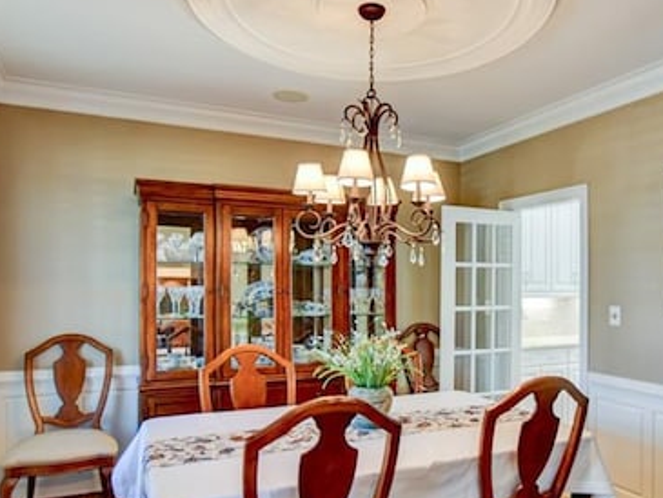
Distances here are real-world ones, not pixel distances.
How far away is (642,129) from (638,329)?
117cm

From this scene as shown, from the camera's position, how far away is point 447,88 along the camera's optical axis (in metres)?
3.74

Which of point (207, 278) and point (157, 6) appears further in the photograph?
point (207, 278)

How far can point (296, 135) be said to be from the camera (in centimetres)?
473

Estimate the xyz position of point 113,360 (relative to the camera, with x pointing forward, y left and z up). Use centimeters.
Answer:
(416, 140, -73)

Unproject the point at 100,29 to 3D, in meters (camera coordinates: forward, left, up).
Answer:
(3.10, 1.11, 1.07)

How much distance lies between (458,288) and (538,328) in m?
1.43

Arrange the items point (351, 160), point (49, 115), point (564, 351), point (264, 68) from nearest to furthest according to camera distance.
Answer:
1. point (351, 160)
2. point (264, 68)
3. point (49, 115)
4. point (564, 351)

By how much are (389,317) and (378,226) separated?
2.04 meters

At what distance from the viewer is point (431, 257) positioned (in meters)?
5.14

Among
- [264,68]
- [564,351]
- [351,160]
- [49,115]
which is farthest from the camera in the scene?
[564,351]

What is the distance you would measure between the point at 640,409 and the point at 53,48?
12.5ft

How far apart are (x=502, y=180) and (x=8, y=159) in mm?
3420

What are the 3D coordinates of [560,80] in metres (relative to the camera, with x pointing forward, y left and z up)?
(3.50, -1.38, 1.01)

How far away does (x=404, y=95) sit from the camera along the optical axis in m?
3.94

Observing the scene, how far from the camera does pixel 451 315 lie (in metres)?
4.40

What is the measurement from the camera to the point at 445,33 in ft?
9.29

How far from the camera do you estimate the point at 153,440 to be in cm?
251

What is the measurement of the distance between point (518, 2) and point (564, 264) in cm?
344

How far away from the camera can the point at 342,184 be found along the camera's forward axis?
8.45ft

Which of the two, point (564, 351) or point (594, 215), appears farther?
point (564, 351)

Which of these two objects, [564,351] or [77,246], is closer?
[77,246]

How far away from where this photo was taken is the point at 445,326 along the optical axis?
4.40m
